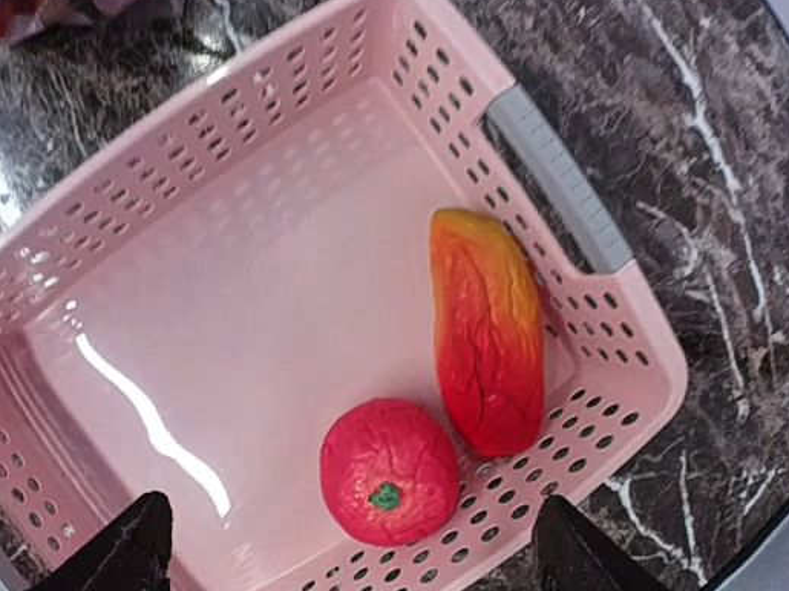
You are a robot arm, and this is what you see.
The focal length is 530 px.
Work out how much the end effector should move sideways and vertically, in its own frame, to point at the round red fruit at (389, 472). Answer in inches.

0.5 in right and 2.7 in down.

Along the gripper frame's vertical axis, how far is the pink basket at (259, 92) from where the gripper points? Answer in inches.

2.4 in up.

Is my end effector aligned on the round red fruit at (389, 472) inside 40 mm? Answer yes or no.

No.

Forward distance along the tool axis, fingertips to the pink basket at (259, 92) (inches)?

5.8 in.

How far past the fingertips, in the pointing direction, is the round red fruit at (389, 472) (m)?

0.075 m.

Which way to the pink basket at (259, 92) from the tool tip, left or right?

Left.

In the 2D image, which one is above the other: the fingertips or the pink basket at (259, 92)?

The pink basket at (259, 92).

